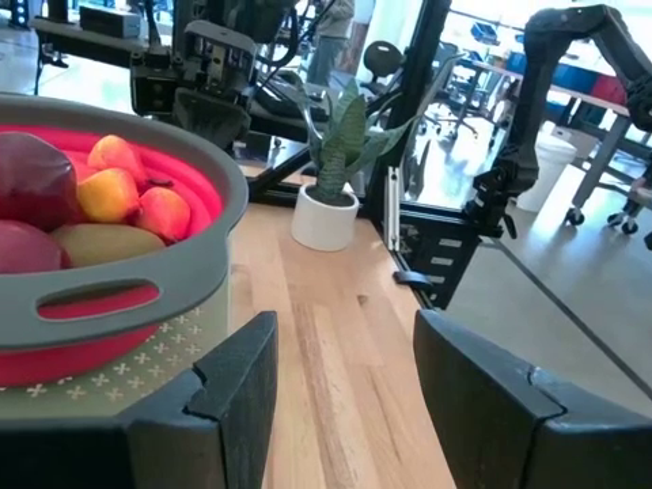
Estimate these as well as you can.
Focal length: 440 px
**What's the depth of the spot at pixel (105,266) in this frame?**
13.6 cm.

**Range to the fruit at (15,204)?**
17.5 cm.

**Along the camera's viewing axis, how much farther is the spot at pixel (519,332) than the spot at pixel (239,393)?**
223.3 cm.

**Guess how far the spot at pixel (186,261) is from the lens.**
15.3 cm.

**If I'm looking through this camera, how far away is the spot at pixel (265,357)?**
8.3 cm.

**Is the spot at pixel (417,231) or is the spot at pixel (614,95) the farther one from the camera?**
The spot at pixel (614,95).

